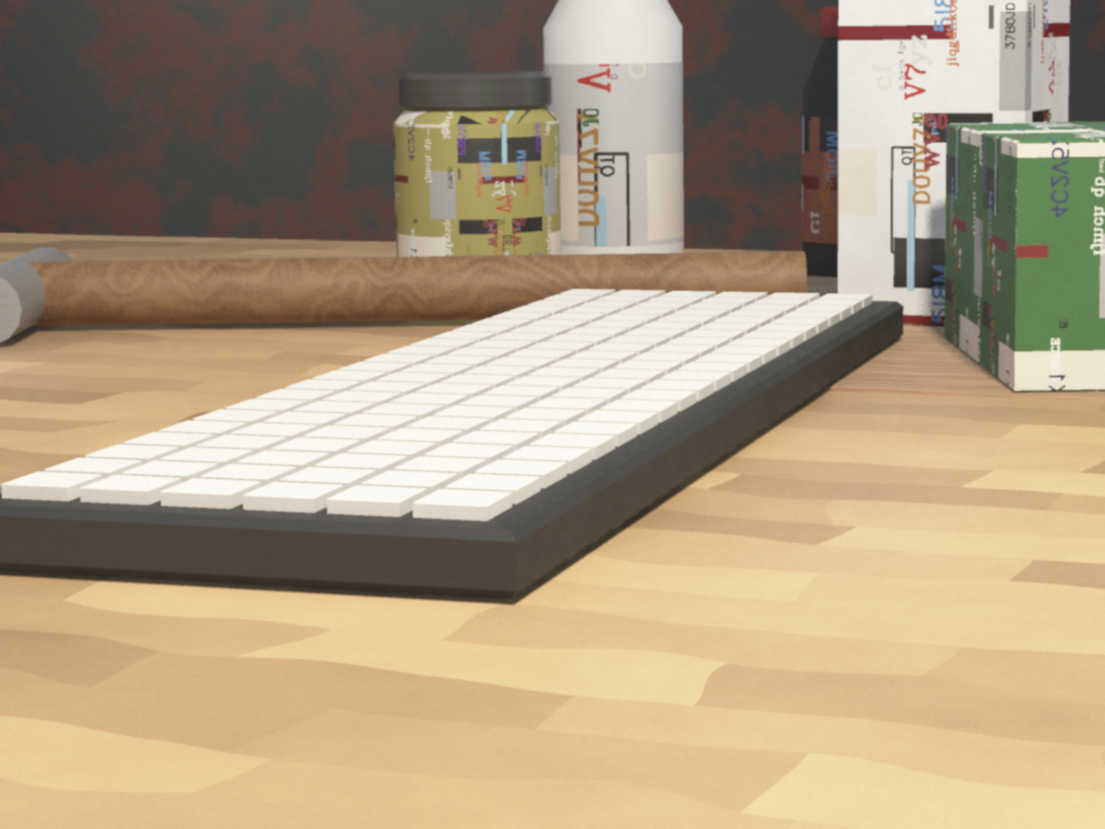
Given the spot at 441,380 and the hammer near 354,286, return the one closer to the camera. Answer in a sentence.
Comparing how far the spot at 441,380 and the hammer near 354,286 are from the camera, the nearer is the spot at 441,380.
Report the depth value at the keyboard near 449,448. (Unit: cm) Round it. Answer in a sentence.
The z-distance from the camera to the keyboard near 449,448 is 60 cm.
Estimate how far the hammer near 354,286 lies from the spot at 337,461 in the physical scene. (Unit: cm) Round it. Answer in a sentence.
The distance separating the spot at 337,461 and the hammer near 354,286 is roughly 41 cm.
